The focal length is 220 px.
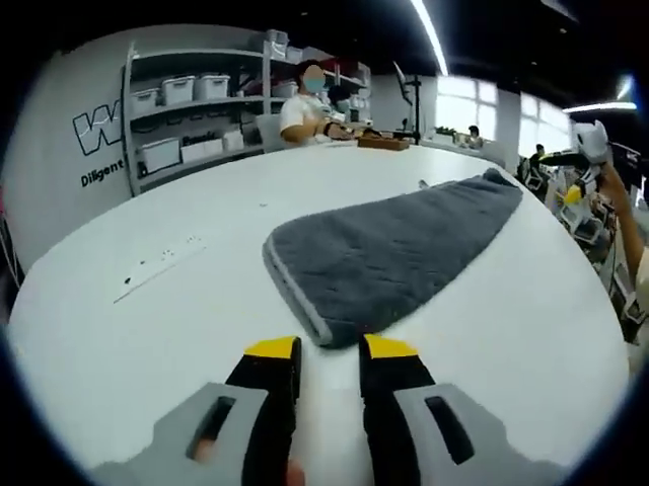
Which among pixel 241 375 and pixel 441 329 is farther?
pixel 441 329

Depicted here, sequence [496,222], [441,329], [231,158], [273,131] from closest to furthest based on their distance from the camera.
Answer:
[441,329] < [496,222] < [273,131] < [231,158]

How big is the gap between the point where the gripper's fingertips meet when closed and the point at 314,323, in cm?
0.7

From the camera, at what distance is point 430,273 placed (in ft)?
0.544

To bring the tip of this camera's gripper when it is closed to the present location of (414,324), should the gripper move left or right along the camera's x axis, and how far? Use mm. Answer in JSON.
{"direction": "right", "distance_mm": 61}

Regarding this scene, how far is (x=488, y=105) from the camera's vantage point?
365.9cm

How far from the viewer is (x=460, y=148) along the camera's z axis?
2.476 metres

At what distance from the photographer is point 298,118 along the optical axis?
119.3 centimetres

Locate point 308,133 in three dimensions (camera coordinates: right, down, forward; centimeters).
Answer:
(-12.9, -69.4, 123.1)

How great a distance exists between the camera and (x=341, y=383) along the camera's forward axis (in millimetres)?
99

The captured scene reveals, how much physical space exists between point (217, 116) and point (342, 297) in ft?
9.351

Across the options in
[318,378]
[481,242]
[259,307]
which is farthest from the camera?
[481,242]

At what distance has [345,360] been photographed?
0.112 m

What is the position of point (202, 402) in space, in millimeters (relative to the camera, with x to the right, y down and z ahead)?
(-51, 64, 57)

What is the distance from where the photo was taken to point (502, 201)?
0.340 metres

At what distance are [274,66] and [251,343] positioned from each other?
119.70 inches

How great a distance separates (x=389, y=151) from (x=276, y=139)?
2.946 ft

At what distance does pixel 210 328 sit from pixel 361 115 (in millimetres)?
5134

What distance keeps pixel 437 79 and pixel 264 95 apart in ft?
16.961

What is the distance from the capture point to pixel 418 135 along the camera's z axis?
175.2 cm

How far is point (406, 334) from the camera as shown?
12.6cm

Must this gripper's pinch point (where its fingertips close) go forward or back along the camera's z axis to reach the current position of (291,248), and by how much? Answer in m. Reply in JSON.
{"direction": "forward", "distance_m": 0.071}

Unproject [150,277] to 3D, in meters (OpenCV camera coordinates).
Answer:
(-0.188, 0.037, 0.166)

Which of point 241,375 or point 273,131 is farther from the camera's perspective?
point 273,131

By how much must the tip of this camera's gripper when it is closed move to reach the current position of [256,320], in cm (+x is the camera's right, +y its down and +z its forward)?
(-4.8, 0.4, 1.3)

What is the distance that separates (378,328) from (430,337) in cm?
3.7

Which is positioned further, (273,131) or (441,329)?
(273,131)
